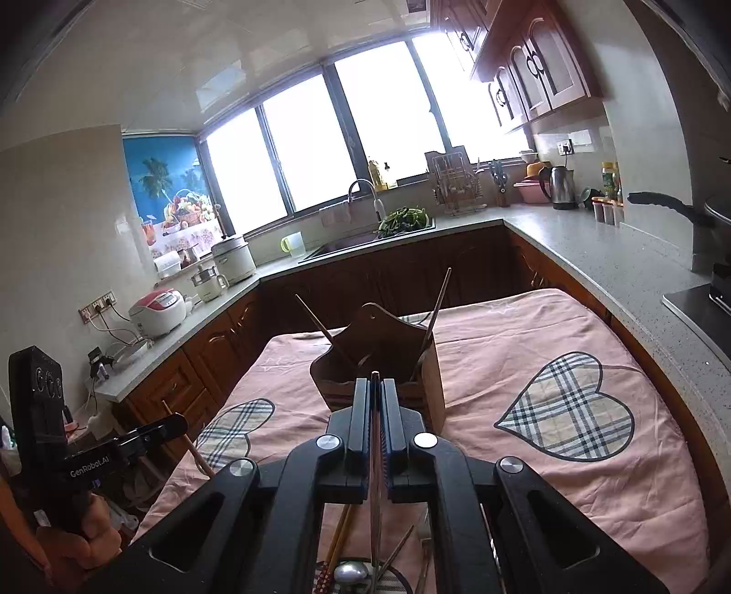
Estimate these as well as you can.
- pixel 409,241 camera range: 1.35 m
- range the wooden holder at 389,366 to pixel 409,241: 1.11 m
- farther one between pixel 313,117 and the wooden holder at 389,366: pixel 313,117
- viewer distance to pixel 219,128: 1.85 m
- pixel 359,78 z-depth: 1.59 m
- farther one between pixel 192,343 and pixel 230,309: pixel 230,309
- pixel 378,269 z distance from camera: 1.46 m
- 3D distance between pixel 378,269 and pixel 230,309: 0.82 m
